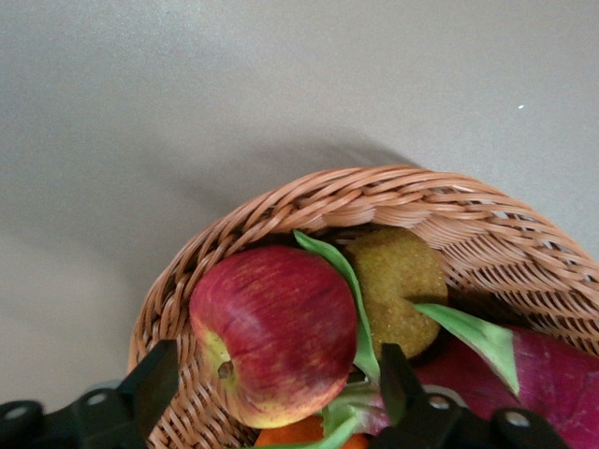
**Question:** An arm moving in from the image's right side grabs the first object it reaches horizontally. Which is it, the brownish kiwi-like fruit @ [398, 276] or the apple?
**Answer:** The brownish kiwi-like fruit.

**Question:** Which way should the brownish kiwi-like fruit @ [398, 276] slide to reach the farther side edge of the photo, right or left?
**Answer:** Left.

